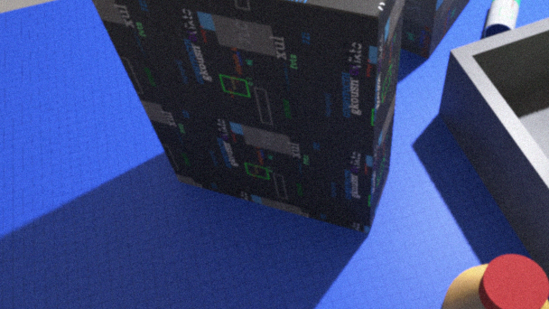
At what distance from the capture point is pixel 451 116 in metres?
0.471

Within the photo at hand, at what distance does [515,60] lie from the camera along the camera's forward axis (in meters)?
0.453

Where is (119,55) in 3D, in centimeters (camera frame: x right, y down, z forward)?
(-9.5, -6.0, 36.7)

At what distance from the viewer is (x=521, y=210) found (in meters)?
0.405

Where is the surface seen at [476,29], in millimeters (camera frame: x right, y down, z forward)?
(191, -118, 547)

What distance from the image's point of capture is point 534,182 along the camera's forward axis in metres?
0.375

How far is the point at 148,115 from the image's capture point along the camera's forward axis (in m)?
0.414

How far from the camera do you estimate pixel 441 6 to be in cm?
49.3

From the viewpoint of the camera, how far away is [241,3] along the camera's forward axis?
28.9 centimetres

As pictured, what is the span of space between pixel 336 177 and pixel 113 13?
170 mm

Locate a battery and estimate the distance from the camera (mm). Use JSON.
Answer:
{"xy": [503, 12], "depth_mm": 520}

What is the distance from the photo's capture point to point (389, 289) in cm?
41.2

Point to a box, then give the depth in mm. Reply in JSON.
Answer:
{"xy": [264, 69], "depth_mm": 324}

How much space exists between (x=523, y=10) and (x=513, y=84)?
11.7 centimetres
